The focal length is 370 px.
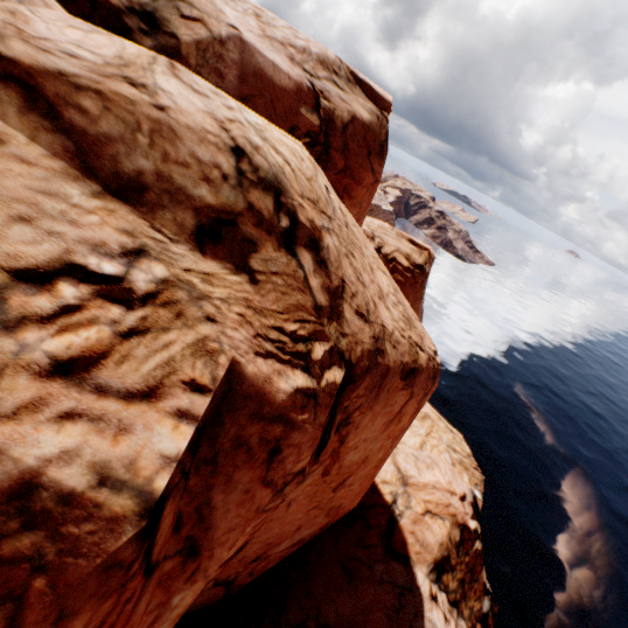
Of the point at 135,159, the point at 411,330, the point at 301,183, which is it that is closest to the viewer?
the point at 135,159

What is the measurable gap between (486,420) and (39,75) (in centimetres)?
5720

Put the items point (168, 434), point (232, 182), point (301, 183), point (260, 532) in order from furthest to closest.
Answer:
1. point (260, 532)
2. point (301, 183)
3. point (232, 182)
4. point (168, 434)

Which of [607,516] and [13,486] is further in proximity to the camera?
[607,516]

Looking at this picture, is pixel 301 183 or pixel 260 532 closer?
pixel 301 183

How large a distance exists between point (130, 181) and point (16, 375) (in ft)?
9.12

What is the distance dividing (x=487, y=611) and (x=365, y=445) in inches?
462

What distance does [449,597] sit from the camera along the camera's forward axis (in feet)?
46.9

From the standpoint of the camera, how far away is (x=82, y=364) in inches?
138

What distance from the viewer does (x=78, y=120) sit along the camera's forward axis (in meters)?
4.61

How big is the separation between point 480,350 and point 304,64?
220 ft

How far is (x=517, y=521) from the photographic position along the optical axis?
126 feet

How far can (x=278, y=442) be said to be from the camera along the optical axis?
5344mm

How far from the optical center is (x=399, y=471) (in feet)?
54.4

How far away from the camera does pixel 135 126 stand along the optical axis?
5.00 meters

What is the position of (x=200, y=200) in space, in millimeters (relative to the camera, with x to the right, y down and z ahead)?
(-1606, -1627, 5424)

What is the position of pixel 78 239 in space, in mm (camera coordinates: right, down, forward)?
(-2494, -793, 4124)

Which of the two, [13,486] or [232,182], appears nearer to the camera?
[13,486]

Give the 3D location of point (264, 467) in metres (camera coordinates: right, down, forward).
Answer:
(-0.67, 2.13, 5.23)

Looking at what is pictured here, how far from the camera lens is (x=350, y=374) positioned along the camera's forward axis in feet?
25.0

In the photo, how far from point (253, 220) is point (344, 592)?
13404 mm

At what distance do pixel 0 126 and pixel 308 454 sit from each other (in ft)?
18.7

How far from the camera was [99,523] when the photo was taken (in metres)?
3.15
